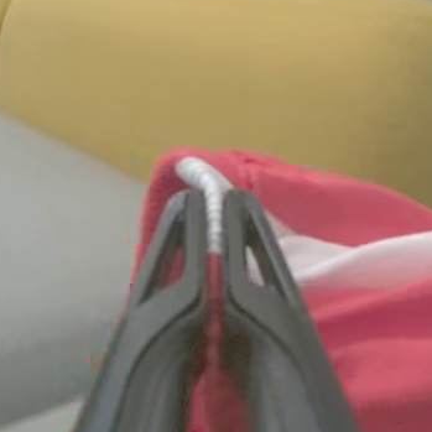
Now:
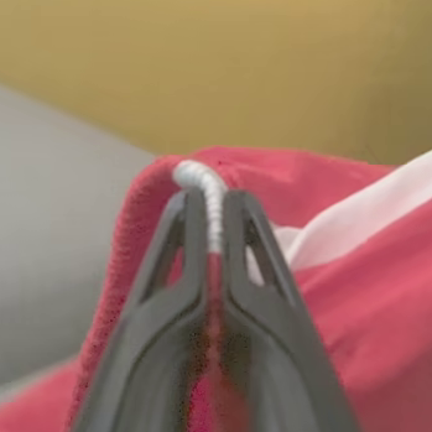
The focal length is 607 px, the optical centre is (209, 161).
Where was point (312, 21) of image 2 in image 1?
[325, 82]
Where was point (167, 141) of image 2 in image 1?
hidden
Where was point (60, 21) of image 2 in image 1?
[96, 75]
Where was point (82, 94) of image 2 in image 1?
[115, 143]
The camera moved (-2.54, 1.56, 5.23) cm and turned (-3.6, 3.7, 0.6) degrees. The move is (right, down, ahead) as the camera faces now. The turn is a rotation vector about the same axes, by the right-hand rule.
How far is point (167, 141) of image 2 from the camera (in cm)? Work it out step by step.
In image 1: hidden, so can't triangulate
Depth ≈ 87.8 cm
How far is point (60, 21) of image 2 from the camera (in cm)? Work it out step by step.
In image 1: (96, 75)
Lens distortion: small
Without the rotation = (96, 75) rotated by (3.6, -3.7, -0.6) degrees = (52, 36)
Shift in y = 36 - 21 = 15 px
Pixels from centre = 36 - 161 = -125 px
Depth = (focal length · move down - pixels from centre · move ahead) / shift = (607 · 1.56 - (-125) · 5.23) / 15 = (946.92 - (-653.75)) / 15 = 1600.67 / 15 = 106.7 cm
